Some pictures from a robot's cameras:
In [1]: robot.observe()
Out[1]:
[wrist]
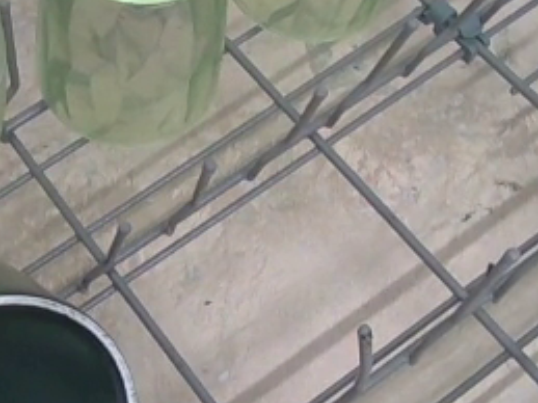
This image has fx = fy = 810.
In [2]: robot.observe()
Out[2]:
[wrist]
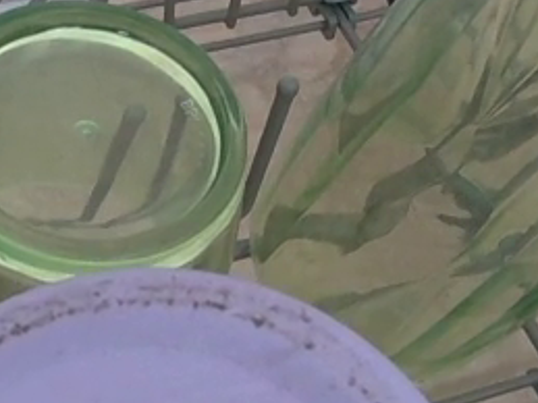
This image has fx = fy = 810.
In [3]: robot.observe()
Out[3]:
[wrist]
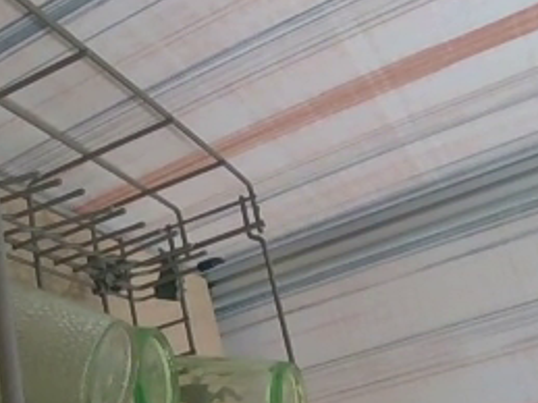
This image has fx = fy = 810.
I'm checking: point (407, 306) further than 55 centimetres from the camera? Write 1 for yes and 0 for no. 1
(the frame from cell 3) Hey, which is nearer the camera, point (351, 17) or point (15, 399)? Point (15, 399).
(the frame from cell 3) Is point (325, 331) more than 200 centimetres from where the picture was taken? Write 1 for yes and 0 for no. 0
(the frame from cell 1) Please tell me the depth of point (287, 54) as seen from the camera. 43.4 centimetres.
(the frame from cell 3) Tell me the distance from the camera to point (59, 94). 60.2 centimetres.
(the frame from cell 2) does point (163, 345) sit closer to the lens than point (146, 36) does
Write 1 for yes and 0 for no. 1
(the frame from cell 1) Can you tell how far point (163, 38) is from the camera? 29.8 centimetres.
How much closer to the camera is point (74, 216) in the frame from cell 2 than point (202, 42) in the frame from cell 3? 45.6 centimetres.
